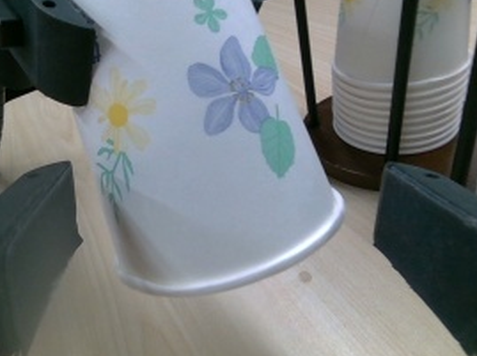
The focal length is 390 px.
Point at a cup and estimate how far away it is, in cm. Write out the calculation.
Pixel: (224, 204)
Opposite edges: (83, 138), (284, 84)
Size in pixels = √((284 - 83)² + (138 - 84)²) = 208 px
Actual size ≈ 5.3 cm
Distance from the camera = focal length · actual size / size in pixels = 390 · 5.3 / 208 = 9.9 cm
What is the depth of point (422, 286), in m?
0.081
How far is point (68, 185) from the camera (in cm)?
9.1
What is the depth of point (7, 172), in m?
0.336
